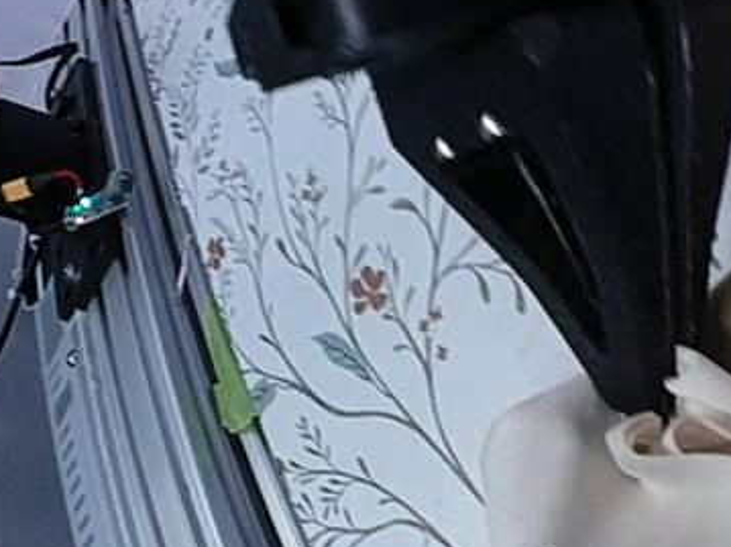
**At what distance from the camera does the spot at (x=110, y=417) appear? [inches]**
Approximately 13 in

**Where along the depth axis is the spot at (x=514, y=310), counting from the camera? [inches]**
Approximately 7 in

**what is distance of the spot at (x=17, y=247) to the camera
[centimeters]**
Approximately 49 cm

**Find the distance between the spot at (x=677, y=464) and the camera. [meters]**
Approximately 0.11 m

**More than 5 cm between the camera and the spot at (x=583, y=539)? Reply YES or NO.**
YES

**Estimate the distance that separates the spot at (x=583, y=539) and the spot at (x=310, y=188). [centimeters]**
Approximately 16 cm

